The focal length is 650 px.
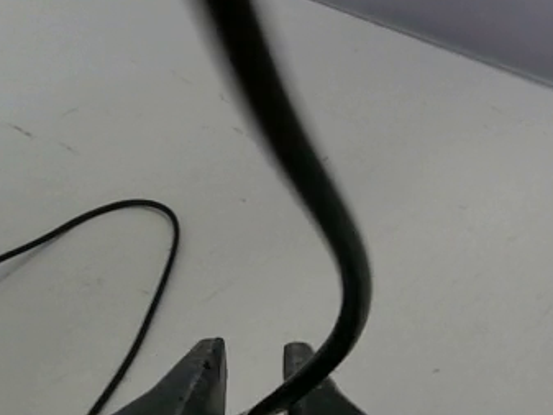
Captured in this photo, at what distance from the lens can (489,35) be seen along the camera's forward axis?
1.791ft

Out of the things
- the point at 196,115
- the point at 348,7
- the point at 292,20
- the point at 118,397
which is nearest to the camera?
the point at 118,397

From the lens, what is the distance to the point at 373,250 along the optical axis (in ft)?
1.07

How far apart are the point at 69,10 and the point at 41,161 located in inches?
7.96

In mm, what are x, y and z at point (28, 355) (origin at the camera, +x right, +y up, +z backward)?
(-105, -63, -267)

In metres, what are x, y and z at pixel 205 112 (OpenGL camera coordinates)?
(-0.045, 0.059, -0.420)

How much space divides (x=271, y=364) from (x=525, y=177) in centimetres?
20.2

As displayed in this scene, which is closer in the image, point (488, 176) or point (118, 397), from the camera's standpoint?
point (118, 397)

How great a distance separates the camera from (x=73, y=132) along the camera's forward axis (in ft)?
1.30

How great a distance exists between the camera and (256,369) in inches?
10.47

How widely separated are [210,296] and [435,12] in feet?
1.24

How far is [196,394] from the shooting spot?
0.10m

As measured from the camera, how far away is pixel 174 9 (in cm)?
53.9

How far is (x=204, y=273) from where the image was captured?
30.9 cm

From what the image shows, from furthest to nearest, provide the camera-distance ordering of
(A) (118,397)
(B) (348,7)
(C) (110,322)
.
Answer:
(B) (348,7) → (C) (110,322) → (A) (118,397)

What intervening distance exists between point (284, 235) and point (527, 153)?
170 millimetres

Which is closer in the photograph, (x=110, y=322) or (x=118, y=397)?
(x=118, y=397)

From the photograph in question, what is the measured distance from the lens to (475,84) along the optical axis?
1.517 feet

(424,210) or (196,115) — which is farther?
(196,115)

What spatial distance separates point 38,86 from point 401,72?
248 millimetres

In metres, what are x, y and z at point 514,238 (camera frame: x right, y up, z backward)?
(0.125, -0.017, -0.337)

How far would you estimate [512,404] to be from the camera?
257 millimetres

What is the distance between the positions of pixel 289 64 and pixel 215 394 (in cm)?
38.2
